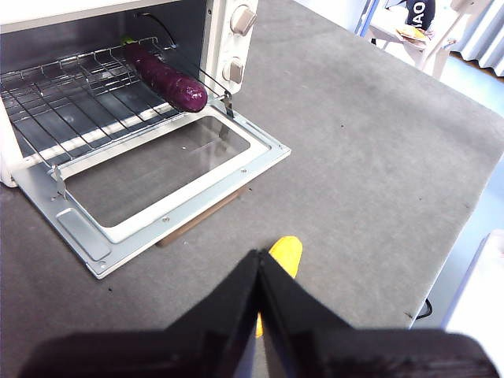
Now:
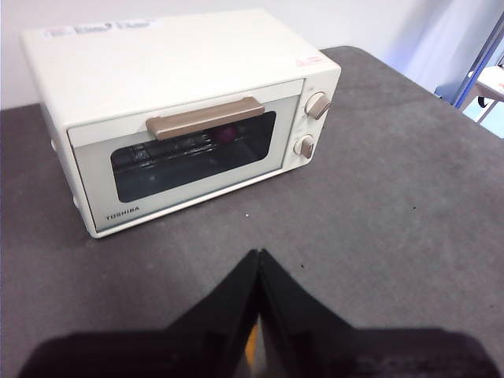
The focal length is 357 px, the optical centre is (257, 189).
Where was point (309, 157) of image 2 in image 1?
[239, 82]
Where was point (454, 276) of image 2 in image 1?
[386, 179]
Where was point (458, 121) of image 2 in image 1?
[366, 48]
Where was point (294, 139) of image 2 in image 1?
[222, 62]
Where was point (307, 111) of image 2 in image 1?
[233, 27]
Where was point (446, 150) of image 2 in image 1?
[360, 73]
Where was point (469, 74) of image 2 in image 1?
[363, 17]
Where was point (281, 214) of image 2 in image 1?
[219, 144]
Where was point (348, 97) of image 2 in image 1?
[263, 30]
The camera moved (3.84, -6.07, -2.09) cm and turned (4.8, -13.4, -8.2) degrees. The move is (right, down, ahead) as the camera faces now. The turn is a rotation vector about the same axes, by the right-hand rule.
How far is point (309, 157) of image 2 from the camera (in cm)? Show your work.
Match in image 1: (239, 82)
Lens distortion: small
Without the rotation = (239, 82) rotated by (-4.8, 13.4, 8.2) degrees = (336, 117)
Parallax in y = 117 - 157 = -40 px
Pixels from centre = 117 - 189 = -72 px
Depth = (focal length * move down - pixels from centre * move ahead) / parallax = (357 * (-6.07) - (-72) * (-2.09)) / (-40) = (-2166.99 - 150.48) / (-40) = -2317.47 / (-40) = 57.9 cm
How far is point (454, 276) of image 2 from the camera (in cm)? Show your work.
Match in image 1: (386, 179)
Lens distortion: small
Without the rotation = (386, 179) rotated by (-4.8, 13.4, 8.2) degrees = (489, 237)
Parallax in y = 237 - 276 = -39 px
Pixels from centre = 237 - 189 = 48 px
Depth = (focal length * move down - pixels from centre * move ahead) / parallax = (357 * (-6.07) - 48 * (-2.09)) / (-39) = (-2166.99 - (-100.32)) / (-39) = -2066.67 / (-39) = 53.0 cm
